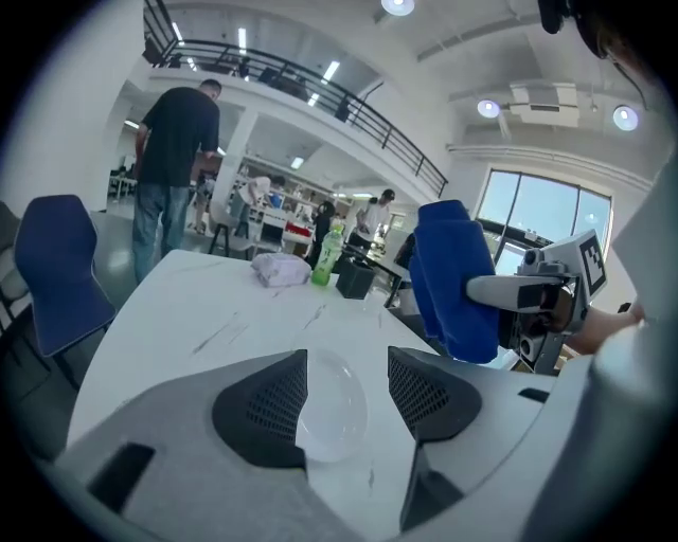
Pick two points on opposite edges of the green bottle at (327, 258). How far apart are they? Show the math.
True size ~ 20.9 cm
Opposite edges: (319, 283), (339, 224)
Size in pixels = sqrt((339 - 319)**2 + (283 - 224)**2) = 62 px
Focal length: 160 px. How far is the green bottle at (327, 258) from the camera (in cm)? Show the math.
Distance from the camera = focal length * true size / size in pixels = 160 * 20.9 / 62 = 53.9 cm
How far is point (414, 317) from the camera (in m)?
0.508
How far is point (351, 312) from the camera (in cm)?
46.1
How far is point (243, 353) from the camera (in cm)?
20.8
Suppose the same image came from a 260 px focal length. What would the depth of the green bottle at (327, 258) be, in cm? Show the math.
Distance from the camera = focal length * true size / size in pixels = 260 * 20.9 / 62 = 87.6 cm
